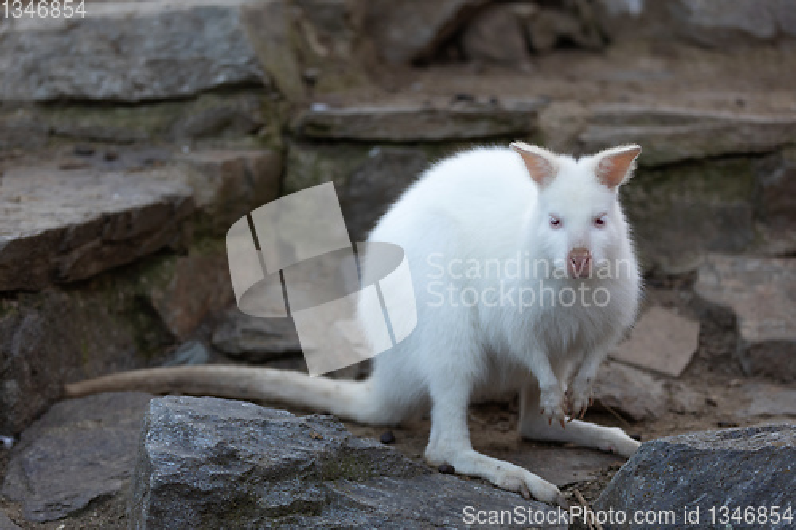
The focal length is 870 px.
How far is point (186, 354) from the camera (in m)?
3.776
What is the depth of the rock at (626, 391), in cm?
345.3
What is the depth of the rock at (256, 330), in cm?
382.2
